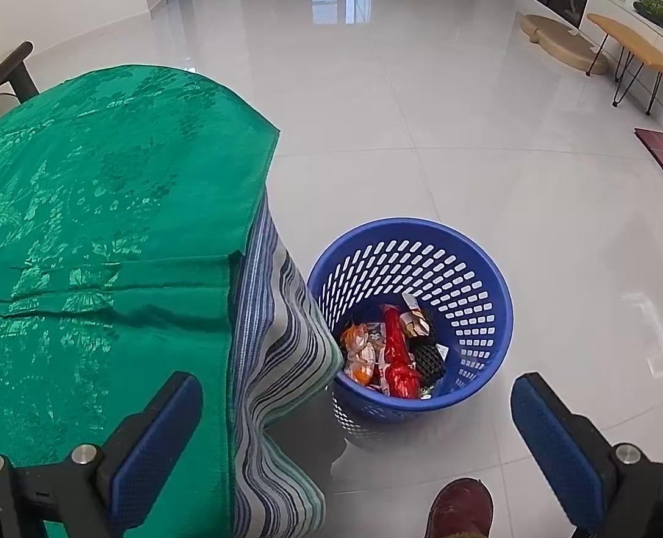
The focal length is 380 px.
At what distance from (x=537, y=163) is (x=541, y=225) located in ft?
0.80

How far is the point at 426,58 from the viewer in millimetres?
1259

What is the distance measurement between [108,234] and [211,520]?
0.582ft

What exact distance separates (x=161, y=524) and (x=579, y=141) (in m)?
1.33

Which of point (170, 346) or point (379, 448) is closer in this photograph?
point (170, 346)

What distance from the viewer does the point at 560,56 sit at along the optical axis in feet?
4.37

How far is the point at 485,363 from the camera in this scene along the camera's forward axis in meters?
0.40

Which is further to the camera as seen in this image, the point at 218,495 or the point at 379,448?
the point at 379,448

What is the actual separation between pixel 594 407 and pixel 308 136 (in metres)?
0.94

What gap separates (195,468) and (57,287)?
0.14 meters

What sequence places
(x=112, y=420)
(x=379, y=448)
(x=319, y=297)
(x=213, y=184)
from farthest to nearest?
(x=379, y=448) → (x=319, y=297) → (x=213, y=184) → (x=112, y=420)

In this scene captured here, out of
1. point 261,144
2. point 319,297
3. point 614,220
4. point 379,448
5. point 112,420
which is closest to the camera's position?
point 112,420

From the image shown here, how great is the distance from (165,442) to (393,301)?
0.53 meters

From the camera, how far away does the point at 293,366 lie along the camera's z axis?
21.8 cm

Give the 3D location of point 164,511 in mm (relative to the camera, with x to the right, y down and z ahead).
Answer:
(-69, 97, 118)

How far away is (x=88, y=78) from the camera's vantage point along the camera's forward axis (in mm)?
373

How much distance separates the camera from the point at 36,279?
192 mm

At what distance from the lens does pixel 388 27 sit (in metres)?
1.46

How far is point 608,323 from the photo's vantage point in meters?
0.64

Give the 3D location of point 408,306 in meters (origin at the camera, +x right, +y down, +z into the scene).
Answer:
(0.124, 0.062, 0.599)

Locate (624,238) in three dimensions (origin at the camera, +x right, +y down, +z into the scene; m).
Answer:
(0.761, -0.077, 0.759)

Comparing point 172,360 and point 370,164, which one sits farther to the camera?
point 370,164

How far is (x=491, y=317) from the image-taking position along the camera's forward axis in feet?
1.40
